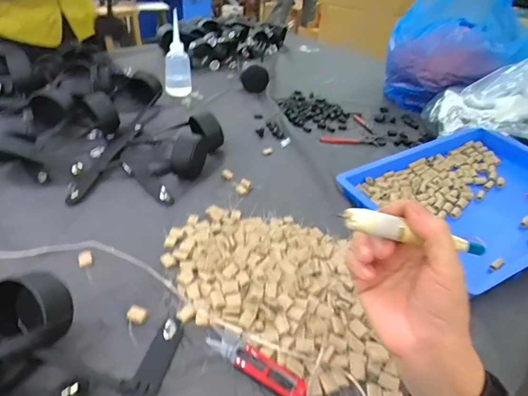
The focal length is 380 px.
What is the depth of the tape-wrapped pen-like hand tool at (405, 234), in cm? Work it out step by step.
Edge pixels: (340, 214), (485, 251)
Actual span across the view ≈ 11.0 cm
Span in the image = √((485 - 340)² + (251 - 214)²) = 150 px
Distance = focal length × actual span / span in the image = 380 × 11.0 / 150 = 27.9 cm
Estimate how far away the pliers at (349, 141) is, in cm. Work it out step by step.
Edge pixels: (320, 138), (386, 141)
Actual span across the view ≈ 15.5 cm
Span in the image = √((386 - 320)² + (141 - 138)²) = 66 px
Distance = focal length × actual span / span in the image = 380 × 15.5 / 66 = 89.2 cm
